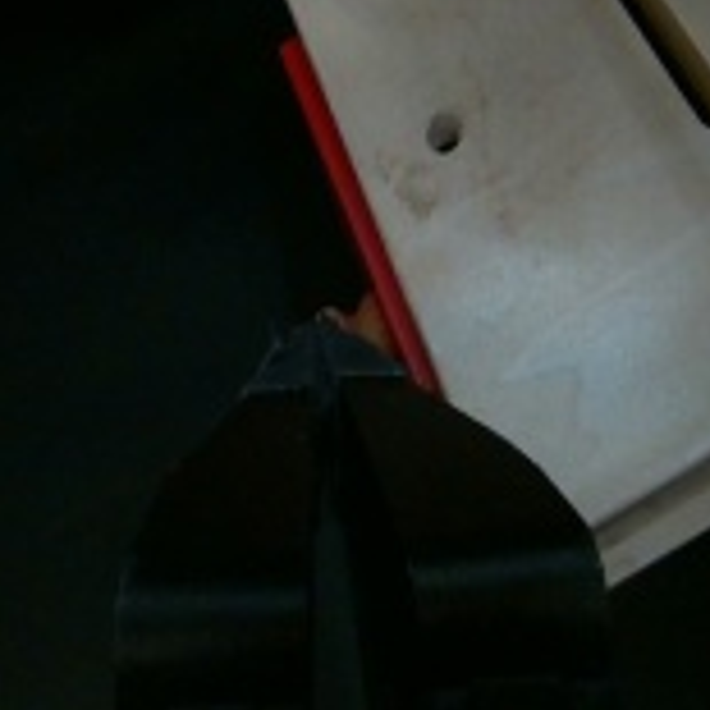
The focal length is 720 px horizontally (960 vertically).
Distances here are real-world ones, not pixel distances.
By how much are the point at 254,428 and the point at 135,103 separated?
296 millimetres

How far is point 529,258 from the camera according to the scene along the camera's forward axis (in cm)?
17.0

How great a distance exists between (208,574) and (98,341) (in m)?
0.270

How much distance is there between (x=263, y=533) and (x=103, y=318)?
269 mm

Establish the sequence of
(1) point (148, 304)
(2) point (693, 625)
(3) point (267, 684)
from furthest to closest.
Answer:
1. (1) point (148, 304)
2. (2) point (693, 625)
3. (3) point (267, 684)

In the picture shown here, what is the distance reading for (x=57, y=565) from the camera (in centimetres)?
29.7

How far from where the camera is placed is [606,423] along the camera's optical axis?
0.157 meters

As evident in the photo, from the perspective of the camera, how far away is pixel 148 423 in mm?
306

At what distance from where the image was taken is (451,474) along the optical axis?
9.3cm

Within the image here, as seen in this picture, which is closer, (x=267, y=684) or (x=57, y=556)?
(x=267, y=684)

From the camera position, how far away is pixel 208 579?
74mm

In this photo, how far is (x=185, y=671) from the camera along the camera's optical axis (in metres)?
0.072

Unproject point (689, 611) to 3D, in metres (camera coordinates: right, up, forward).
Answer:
(0.107, -0.061, 0.247)

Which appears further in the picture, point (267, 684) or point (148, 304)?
point (148, 304)

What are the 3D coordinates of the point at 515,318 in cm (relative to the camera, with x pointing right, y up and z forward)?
(3.6, 0.6, 16.7)

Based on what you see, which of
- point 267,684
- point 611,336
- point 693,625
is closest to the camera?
point 267,684

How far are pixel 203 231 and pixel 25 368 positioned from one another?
0.098 metres

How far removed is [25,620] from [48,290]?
4.54 inches

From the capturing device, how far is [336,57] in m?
0.197

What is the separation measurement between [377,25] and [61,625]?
217 millimetres

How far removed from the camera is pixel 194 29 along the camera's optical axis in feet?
1.188

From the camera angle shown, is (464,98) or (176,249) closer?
(464,98)

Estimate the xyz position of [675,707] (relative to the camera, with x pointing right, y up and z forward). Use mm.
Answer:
(99, -81, 240)
